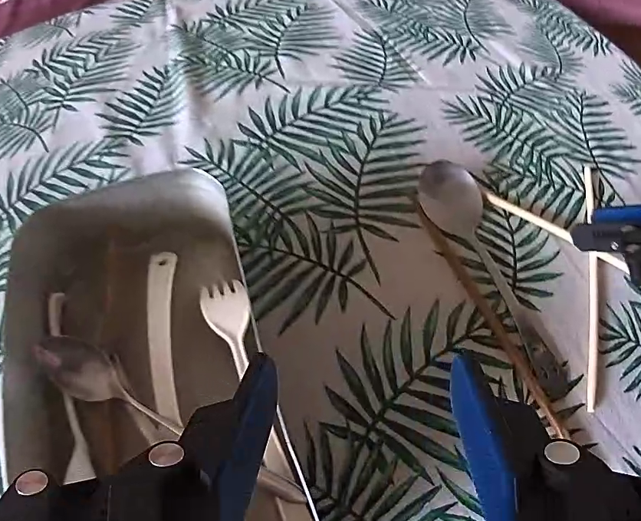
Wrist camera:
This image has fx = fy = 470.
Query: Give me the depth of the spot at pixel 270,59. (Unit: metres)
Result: Depth: 0.395 m.
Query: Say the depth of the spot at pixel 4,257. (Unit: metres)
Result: Maybe 0.274 m.
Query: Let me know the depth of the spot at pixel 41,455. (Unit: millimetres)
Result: It's about 174 mm away.
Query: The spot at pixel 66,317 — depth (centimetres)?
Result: Its depth is about 24.2 cm.
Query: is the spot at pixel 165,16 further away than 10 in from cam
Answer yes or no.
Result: Yes.
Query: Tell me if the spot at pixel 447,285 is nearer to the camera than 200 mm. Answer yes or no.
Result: No.
